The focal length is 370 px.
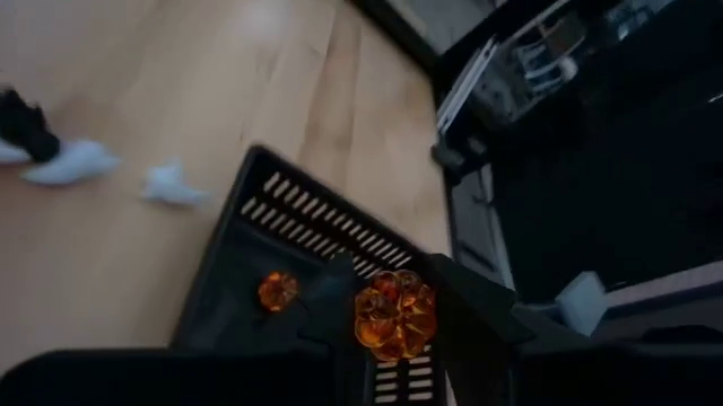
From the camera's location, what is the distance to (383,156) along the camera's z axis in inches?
15.28

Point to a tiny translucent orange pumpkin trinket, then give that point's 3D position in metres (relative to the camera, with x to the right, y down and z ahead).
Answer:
(394, 314), at (0.008, 0.028, 0.094)

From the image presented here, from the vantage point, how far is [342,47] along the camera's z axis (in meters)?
0.430

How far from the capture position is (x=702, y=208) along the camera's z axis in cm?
187.7

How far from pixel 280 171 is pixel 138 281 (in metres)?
0.088

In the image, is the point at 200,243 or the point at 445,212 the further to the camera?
the point at 445,212

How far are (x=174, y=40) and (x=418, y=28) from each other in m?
0.424

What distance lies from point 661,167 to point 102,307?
2.399 metres

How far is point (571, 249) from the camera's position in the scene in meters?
2.294

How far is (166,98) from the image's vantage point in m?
0.230

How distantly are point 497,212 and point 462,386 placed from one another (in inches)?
106.10

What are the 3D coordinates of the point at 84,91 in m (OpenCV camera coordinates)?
(-0.151, -0.062, 0.195)

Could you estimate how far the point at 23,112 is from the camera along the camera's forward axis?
0.529 feet

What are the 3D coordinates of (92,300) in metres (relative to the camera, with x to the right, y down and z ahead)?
(-0.120, 0.041, 0.159)

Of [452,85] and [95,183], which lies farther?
[452,85]

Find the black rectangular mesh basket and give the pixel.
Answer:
(296, 230)

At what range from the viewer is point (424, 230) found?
15.00 inches

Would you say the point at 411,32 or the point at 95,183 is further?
the point at 411,32

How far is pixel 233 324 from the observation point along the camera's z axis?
0.645 feet
